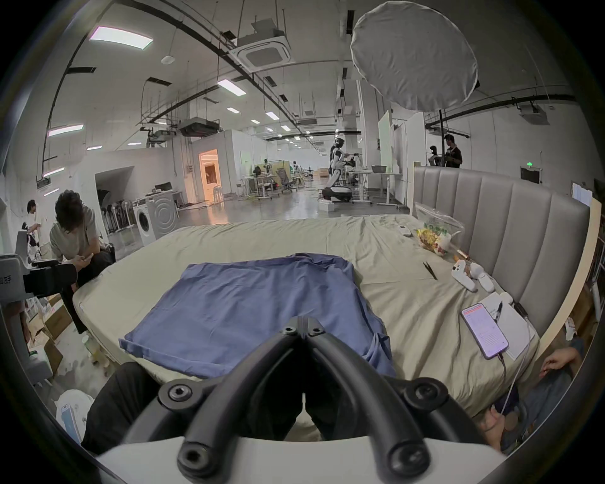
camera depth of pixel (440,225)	52.5 centimetres
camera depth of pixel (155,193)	215.2 centimetres
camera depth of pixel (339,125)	620.4 centimetres
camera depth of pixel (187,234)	112.1 centimetres
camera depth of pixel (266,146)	685.0 centimetres
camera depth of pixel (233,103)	569.1 centimetres
